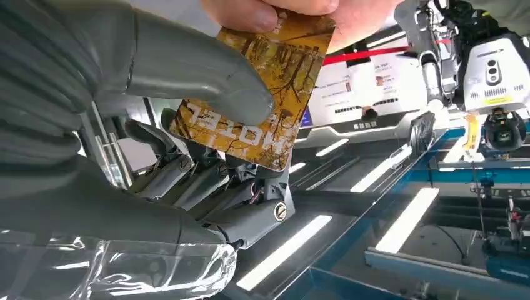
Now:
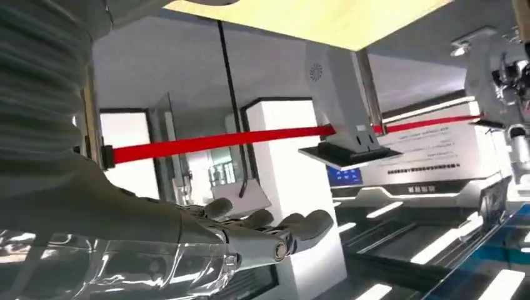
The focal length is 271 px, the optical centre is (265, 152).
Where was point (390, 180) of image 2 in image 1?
[337, 119]
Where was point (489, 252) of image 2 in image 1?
[415, 175]
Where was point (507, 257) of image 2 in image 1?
[430, 178]
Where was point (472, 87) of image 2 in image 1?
[401, 17]
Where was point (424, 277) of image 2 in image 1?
[359, 203]
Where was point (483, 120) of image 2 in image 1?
[408, 51]
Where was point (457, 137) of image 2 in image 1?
[396, 72]
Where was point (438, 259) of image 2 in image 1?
[375, 186]
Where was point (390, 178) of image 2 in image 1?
[338, 117]
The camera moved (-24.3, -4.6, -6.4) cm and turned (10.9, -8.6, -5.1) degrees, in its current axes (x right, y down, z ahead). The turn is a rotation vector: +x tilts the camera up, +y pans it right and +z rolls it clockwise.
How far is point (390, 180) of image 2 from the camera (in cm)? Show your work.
In image 1: (337, 119)
Lens distortion: small
Without the rotation = (337, 119) rotated by (-10.9, 8.6, 5.1) degrees = (383, 179)
Shift in x = 383 − 390 = -7 px, too small to triangulate
Depth by eye ≈ 755.5 cm
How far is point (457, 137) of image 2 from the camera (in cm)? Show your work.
In image 1: (396, 72)
Lens distortion: small
Without the rotation = (396, 72) rotated by (-10.9, 8.6, 5.1) degrees = (450, 135)
Shift in x = 450 − 457 = -7 px, too small to triangulate
Depth by eye ≈ 636.3 cm
